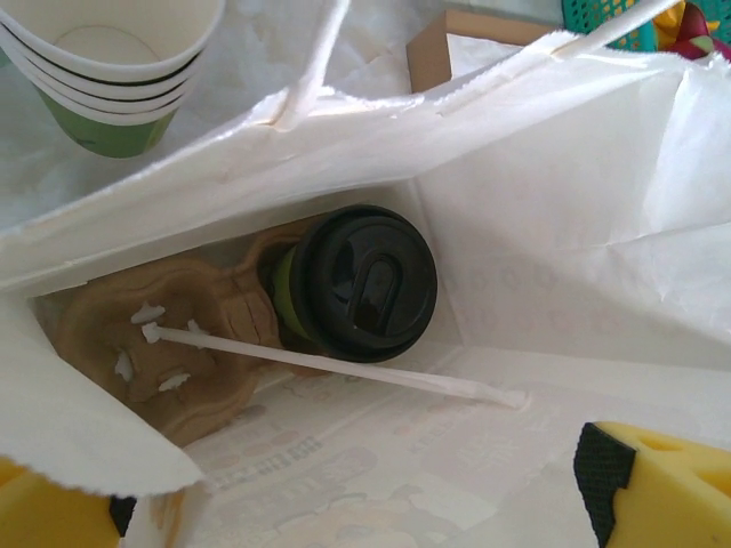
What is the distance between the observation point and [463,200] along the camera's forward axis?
24.5cm

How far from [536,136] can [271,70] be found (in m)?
0.239

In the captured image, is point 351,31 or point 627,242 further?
point 351,31

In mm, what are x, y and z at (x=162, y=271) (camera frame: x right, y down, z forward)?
(-116, -4, 266)

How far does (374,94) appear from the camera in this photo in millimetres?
395

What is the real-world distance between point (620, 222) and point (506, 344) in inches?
3.92

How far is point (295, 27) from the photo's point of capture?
0.365 meters

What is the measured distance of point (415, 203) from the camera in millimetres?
267

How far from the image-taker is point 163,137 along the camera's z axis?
12.29 inches

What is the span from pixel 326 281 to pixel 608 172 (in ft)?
0.436

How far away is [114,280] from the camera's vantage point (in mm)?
255

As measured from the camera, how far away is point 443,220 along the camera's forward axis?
259 millimetres

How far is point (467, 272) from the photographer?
0.852ft

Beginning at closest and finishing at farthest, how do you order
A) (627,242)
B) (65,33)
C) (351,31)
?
(627,242) → (65,33) → (351,31)

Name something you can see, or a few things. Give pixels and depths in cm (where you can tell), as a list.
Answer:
- white paper bag (548,193): 20.6 cm
- brown pulp carrier (161,346): 29.6 cm
- takeout coffee (358,283): 23.5 cm
- white wrapped stick (331,363)

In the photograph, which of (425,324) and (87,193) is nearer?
(425,324)

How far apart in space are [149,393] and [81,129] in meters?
0.164

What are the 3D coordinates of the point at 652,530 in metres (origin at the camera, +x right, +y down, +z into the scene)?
(0.048, 0.041, 0.072)
